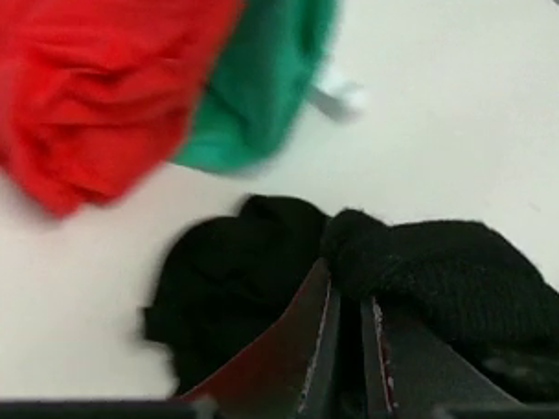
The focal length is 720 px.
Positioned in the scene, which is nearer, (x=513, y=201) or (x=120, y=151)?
(x=120, y=151)

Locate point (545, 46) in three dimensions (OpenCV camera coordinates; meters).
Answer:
(0.263, -0.161, 0.687)

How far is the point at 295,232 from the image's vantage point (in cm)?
50.4

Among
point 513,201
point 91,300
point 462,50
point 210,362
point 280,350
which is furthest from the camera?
point 462,50

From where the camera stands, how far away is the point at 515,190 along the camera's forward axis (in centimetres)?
58.9

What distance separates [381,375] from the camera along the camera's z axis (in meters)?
0.09

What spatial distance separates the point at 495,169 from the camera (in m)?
0.60

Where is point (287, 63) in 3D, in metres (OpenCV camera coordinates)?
(0.006, -0.096, 0.474)

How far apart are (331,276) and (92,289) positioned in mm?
391

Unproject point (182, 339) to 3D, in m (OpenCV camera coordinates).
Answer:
(-0.059, 0.081, 0.464)

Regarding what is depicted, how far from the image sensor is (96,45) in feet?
1.59

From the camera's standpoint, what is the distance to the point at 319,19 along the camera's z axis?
1.503 ft

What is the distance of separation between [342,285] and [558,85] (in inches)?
23.80

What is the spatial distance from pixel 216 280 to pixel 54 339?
0.11m

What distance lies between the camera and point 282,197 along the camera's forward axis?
522 millimetres

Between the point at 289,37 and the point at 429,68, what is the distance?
22.7 cm

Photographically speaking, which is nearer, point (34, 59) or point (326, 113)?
point (34, 59)

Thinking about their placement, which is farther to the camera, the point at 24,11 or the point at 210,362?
the point at 24,11

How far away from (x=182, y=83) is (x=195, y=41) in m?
0.04

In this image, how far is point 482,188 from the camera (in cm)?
58.5

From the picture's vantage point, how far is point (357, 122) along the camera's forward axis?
0.60 m

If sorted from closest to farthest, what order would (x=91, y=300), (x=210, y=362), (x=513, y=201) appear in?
(x=210, y=362) < (x=91, y=300) < (x=513, y=201)

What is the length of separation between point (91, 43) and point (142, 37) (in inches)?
1.41
